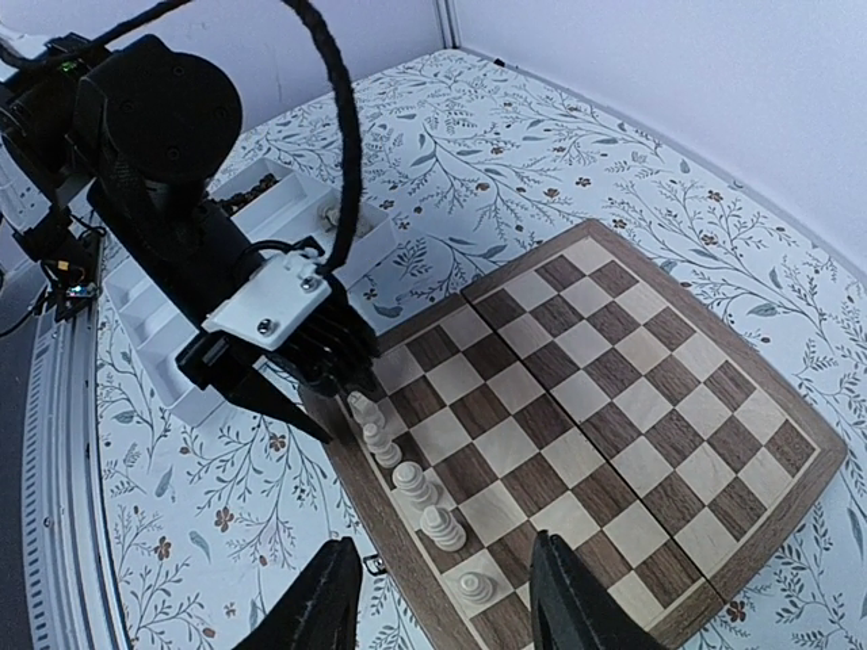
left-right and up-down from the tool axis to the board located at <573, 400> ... 0.088 metres right, then 0.079 metres down
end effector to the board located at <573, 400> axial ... 0.174 metres
